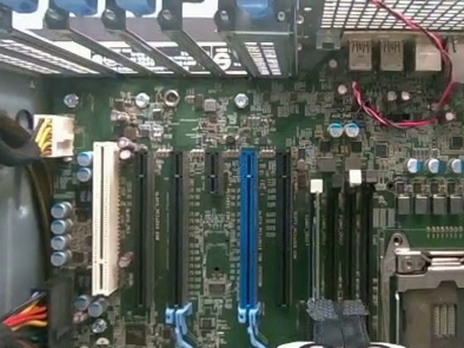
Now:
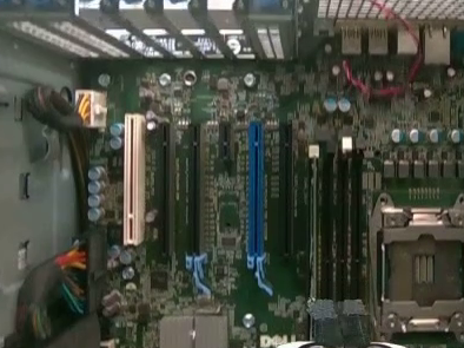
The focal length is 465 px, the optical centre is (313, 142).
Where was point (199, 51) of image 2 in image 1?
[181, 67]
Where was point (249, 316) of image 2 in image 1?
out of view
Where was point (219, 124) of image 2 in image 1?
[205, 152]
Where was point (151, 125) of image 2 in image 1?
[125, 154]
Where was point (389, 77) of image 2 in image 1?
[404, 97]
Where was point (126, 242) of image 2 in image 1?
[95, 292]
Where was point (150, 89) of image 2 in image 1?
[124, 111]
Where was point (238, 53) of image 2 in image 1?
[227, 69]
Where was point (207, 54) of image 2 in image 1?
[192, 70]
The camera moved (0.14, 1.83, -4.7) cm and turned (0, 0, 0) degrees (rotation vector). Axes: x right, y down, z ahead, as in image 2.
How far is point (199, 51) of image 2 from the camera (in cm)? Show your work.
Same point in image 1: (181, 67)
Lens distortion: small
Without the rotation = (181, 67) rotated by (0, 0, 0) degrees = (181, 67)
Disparity in x = 181 - 199 = -18 px
Pixels from centre = 181 - 313 = -132 px
Depth = (focal length · move right - pixels from centre · move ahead) / disparity = (465 · 0.14 - (-132) · (-4.7)) / (-18) = (65.1 - 620.4) / (-18) = -555.3 / (-18) = 30.8 cm
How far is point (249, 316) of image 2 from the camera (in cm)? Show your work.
Same point in image 1: out of view, so can't triangulate
Estimated depth ≈ 32.2 cm
